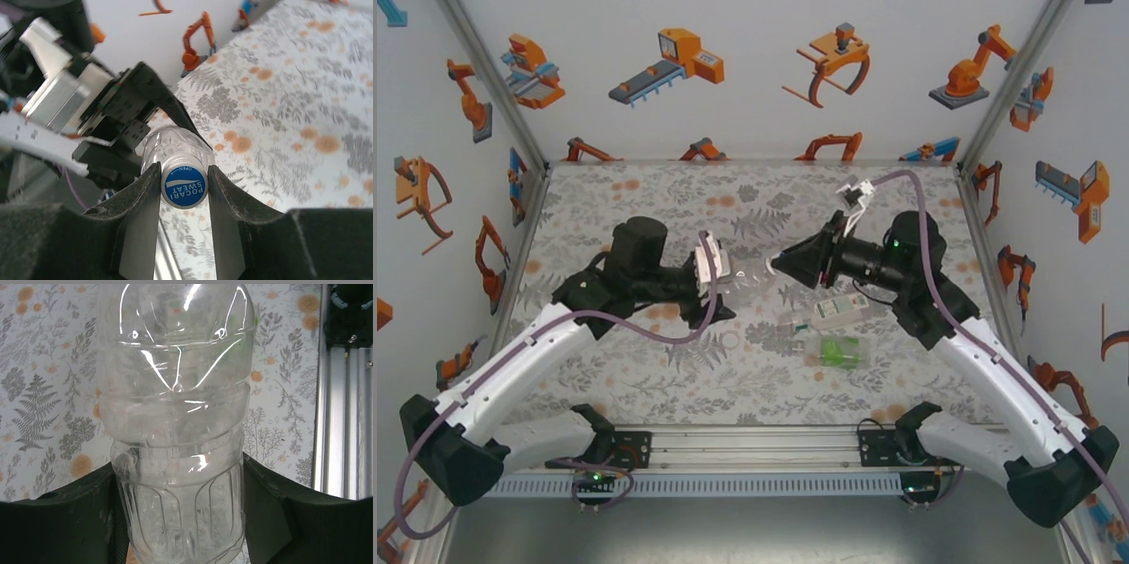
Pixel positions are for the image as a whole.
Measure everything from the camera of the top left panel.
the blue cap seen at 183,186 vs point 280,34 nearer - The blue cap seen at 183,186
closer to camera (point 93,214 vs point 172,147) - Point 93,214
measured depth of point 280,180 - 17.8in
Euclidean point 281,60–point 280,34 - 4.4in
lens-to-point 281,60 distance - 24.4in
